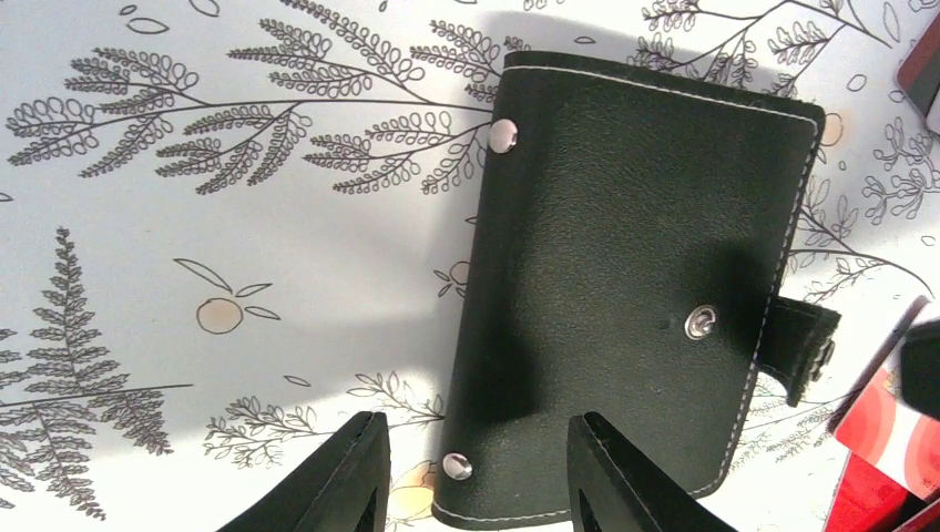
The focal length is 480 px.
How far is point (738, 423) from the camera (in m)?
0.128
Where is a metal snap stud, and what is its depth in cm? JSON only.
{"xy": [703, 318], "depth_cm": 11.2}
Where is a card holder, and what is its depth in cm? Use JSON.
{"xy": [651, 163], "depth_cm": 9.7}
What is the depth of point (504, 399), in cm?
10.3
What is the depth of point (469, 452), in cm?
10.6
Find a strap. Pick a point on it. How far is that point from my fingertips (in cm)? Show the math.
Where the fingertips would meet: at (481, 438), depth ≈ 9.5 cm
Strap: at (797, 346), depth ≈ 11.2 cm
Ahead = object depth - fingertip depth = 11.2 - 9.5 = 1.7 cm
Right of the fingertips ≈ 7.5 cm
Down from the fingertips ≈ -1.5 cm
Total distance = √(ahead² + right² + down²) = √(1.7² + 7.5² + (-1.5)²) = 7.8 cm
